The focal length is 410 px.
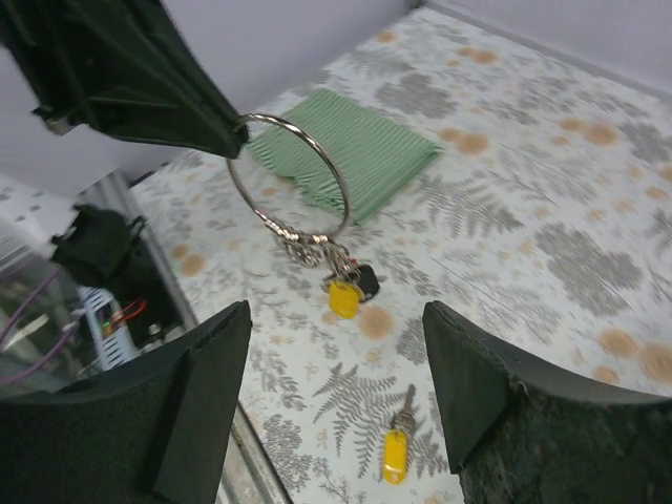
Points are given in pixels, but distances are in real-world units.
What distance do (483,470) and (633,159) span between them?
0.59 metres

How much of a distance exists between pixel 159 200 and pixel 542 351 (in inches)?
24.43

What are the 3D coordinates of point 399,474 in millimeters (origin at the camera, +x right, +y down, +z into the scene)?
(57, 207, 389)

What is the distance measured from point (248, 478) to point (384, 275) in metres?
0.27

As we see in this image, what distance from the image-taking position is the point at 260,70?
0.81 m

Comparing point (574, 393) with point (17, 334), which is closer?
point (574, 393)

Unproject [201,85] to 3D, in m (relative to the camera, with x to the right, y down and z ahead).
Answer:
(-0.071, -0.087, 0.208)

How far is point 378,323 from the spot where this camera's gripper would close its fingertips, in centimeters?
34.4

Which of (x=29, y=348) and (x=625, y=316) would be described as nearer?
(x=625, y=316)

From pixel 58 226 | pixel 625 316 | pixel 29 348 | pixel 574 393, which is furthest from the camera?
pixel 29 348

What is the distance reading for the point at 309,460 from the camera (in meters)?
0.42

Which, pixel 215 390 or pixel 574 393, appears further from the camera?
pixel 215 390

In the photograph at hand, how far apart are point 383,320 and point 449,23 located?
63.8cm

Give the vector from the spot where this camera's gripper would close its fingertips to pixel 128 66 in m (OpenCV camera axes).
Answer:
(-0.103, -0.112, 0.051)

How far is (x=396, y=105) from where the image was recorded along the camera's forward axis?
2.283ft

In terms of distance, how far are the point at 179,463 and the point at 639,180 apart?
0.61 m

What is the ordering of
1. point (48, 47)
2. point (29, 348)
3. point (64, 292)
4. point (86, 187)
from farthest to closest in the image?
point (86, 187) → point (64, 292) → point (29, 348) → point (48, 47)

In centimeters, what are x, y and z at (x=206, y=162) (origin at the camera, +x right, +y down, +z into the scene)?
(-23.7, -16.8, 73.0)

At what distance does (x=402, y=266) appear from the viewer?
520mm

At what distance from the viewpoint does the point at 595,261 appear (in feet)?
1.53

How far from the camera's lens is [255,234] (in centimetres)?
60.6

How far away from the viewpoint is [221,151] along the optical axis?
0.22 meters

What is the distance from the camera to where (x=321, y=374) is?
46.7cm

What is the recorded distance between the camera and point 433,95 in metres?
0.69

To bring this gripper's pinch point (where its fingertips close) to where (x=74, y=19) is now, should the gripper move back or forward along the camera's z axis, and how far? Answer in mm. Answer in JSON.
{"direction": "forward", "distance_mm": 38}

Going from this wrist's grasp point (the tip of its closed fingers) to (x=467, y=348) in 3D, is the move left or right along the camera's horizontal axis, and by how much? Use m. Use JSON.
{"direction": "right", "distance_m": 0.032}

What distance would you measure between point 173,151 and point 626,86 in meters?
0.78
